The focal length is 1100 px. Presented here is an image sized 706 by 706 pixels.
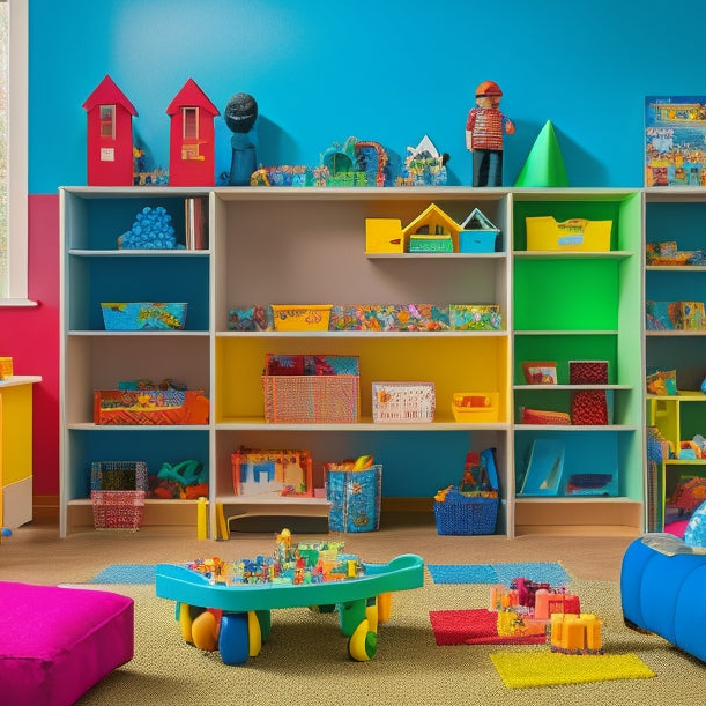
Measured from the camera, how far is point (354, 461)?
19.6 feet

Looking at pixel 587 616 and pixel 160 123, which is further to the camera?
pixel 160 123

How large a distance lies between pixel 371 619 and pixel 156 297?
2.95 meters

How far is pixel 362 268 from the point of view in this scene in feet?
19.7

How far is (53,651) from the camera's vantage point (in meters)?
2.72

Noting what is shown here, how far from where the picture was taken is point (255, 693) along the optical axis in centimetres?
299

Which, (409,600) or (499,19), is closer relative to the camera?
(409,600)

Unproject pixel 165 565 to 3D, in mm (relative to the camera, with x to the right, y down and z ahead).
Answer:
(-601, 682, 3505)

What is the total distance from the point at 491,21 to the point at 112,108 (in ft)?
6.83

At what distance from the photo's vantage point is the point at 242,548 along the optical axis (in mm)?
5211

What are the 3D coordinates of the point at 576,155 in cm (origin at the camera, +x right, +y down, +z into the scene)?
(120, -107, 596)

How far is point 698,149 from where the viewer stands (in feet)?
19.4

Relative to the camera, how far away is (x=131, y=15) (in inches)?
235

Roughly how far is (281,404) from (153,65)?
6.56ft

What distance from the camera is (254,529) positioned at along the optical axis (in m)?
5.72

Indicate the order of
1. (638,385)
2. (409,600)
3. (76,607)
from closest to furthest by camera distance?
(76,607) < (409,600) < (638,385)

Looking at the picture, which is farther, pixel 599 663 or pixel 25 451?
pixel 25 451

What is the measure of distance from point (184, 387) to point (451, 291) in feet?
5.09

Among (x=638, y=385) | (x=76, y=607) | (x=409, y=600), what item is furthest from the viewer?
(x=638, y=385)

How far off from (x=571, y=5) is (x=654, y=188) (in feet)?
3.83

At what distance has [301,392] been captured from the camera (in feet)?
18.4

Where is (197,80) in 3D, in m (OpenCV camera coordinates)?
(-0.85, -1.48, 5.97)

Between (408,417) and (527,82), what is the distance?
1930 mm
